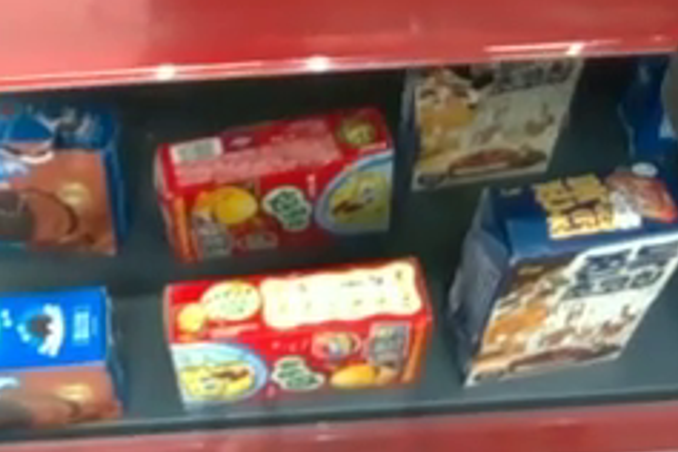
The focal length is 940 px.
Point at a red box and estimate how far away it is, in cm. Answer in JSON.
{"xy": [278, 184], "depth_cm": 60.1}
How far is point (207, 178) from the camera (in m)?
0.592
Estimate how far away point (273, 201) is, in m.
0.611
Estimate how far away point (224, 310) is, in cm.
54.1
